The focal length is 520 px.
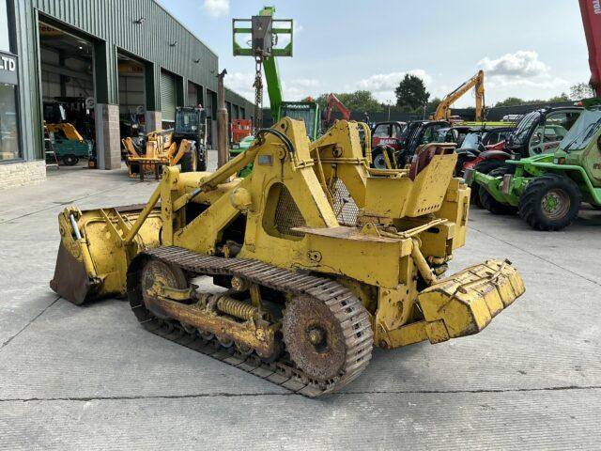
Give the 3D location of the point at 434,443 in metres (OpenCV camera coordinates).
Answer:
(0.79, 1.28, 3.04)

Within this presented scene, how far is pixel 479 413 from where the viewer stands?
3365 mm

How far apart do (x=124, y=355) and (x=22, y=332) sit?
1151mm

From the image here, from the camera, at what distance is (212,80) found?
136ft

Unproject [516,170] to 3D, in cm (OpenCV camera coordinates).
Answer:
(453, -115, 1081)

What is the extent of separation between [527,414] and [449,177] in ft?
5.77

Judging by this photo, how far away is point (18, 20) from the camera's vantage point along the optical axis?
48.2ft

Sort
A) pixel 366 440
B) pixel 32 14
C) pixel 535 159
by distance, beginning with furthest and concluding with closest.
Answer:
pixel 32 14 → pixel 535 159 → pixel 366 440

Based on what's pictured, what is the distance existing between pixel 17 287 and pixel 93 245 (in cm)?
130

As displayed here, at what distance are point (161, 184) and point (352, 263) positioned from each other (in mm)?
2227

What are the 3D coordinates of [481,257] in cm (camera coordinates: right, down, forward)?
(260, 47, 744)

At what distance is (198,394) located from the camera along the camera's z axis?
11.6 feet

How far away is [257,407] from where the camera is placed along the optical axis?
3379 millimetres

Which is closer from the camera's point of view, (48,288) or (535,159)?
(48,288)

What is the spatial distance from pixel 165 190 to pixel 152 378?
1.77 metres

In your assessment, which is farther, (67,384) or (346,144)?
(346,144)

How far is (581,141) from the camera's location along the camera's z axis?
9.85 m

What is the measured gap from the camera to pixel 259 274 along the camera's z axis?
3.71 m

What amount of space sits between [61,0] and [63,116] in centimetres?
804

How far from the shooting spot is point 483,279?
3.65 metres

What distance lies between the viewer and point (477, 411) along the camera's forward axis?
340 cm

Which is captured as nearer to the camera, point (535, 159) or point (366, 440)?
point (366, 440)

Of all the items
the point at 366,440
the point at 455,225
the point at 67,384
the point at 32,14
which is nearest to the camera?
the point at 366,440
